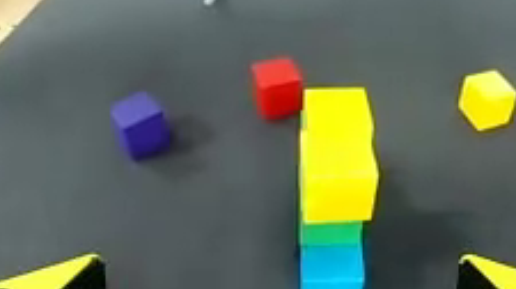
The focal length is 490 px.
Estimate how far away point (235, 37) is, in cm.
45.2
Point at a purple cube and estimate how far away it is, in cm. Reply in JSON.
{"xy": [138, 120], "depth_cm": 31.1}
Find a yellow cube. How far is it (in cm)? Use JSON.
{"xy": [485, 99], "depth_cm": 33.4}
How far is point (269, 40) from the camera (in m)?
0.447
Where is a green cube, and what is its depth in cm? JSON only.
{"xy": [313, 235], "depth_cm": 22.7}
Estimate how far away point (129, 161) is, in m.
0.321
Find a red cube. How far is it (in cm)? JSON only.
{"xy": [276, 76], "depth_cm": 35.2}
